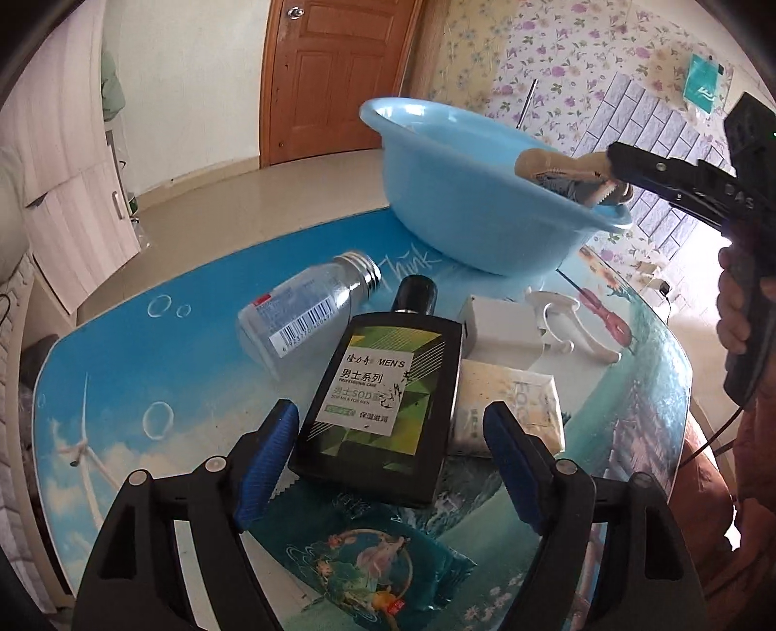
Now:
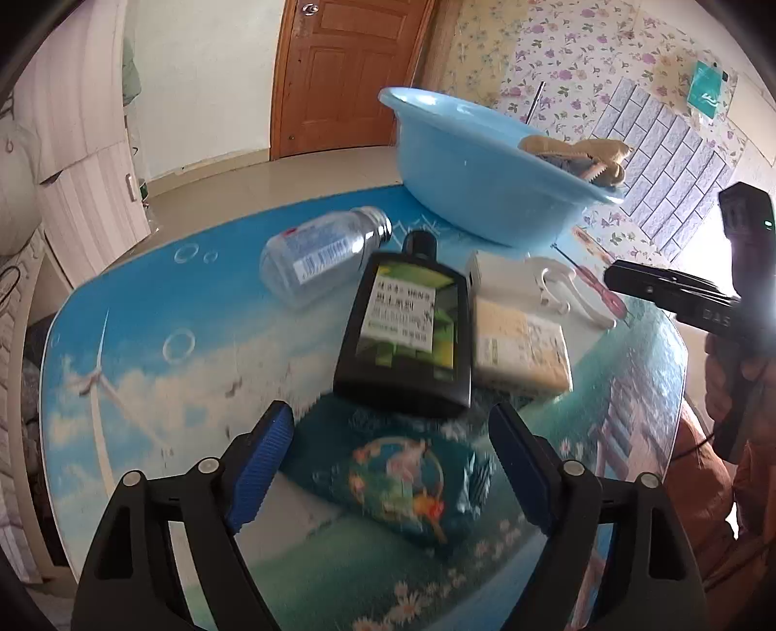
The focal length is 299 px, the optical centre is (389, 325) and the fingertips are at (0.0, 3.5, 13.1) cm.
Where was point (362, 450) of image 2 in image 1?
[337, 537]
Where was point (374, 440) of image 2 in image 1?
[351, 530]
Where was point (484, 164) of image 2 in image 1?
[475, 192]
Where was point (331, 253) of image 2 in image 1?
[313, 317]
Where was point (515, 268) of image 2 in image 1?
[514, 313]
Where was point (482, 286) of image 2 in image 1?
[478, 337]
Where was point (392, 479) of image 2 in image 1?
[359, 570]
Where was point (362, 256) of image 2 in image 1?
[349, 311]
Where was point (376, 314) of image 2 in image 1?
[336, 395]
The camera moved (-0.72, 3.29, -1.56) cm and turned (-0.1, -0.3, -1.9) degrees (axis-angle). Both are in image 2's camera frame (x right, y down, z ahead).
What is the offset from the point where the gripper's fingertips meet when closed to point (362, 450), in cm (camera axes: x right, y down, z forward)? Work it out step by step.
In image 1: (337, 537)
Lens distortion: too large to triangulate
Depth ≈ 11.9 cm
Right of the camera ≈ -1.1 cm
Down from the camera ≈ 5.3 cm
Offset = (right, down, depth) - fingertips = (-1.1, 5.3, 11.9) - (0.0, 3.5, 13.1) = (-1.1, 1.8, -1.2) cm
Is that point where the fingertips would close? maybe
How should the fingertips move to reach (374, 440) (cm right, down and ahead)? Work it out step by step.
In image 1: (351, 530)
Lens distortion: too large to triangulate
Depth ≈ 12.3 cm
Right of the camera ≈ -0.7 cm
Down from the camera ≈ 5.0 cm
Offset = (right, down, depth) - fingertips = (-0.7, 5.0, 12.3) - (0.0, 3.5, 13.1) = (-0.7, 1.5, -0.8) cm
Is that point where the fingertips would close? maybe
